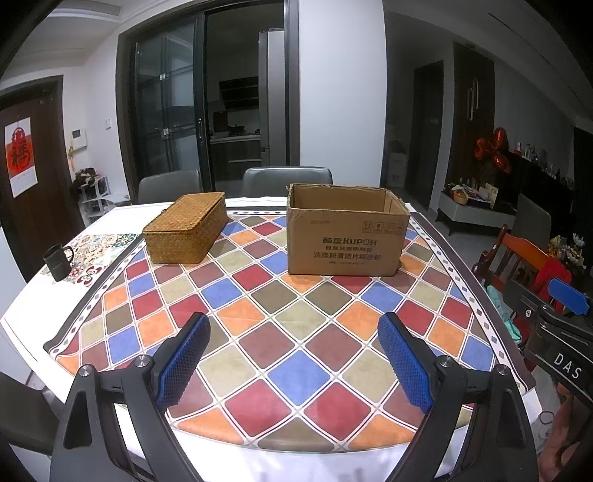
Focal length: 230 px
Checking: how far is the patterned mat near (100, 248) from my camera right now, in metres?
I'd estimate 0.582m.
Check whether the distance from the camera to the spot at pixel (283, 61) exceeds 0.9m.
Yep.
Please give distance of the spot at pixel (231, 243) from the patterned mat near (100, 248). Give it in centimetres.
About 50.5cm.
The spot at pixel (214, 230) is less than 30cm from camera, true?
Nope.
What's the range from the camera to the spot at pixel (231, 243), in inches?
Around 23.2in.
